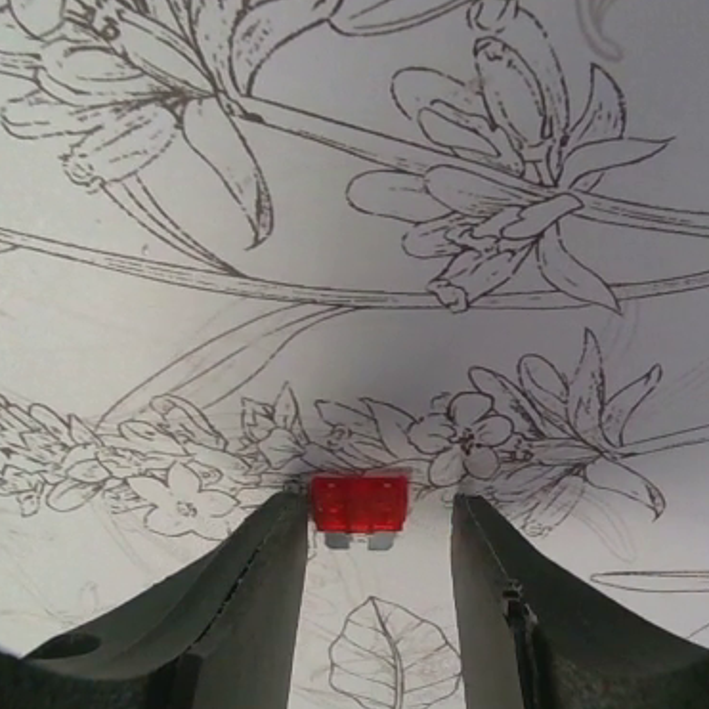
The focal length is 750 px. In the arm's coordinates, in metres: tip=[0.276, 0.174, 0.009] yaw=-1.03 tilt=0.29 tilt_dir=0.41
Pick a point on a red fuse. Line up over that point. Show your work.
Red fuse: at (352, 505)
Spot straight below the gripper: (361, 510)
Error right in the picture ≈ -0.002 m
Error up in the picture ≈ 0.002 m
Picture right, in the arm's axes = (cos(yaw), sin(yaw)) = (cos(-1.03), sin(-1.03)) = (0.515, -0.857)
Picture up, in the arm's axes = (-sin(yaw), cos(yaw)) = (0.857, 0.515)
Move = error right · picture right + error up · picture up = -0.002 · (0.515, -0.857) + 0.002 · (0.857, 0.515) = (0.001, 0.003) m
Target = tip + move = (0.276, 0.174) + (0.001, 0.003) = (0.277, 0.177) m
Distance to move = √(0.001² + 0.003²) = 0.003 m
Lined up before moving (within 0.02 m)? 0.003 < 0.02, so yes
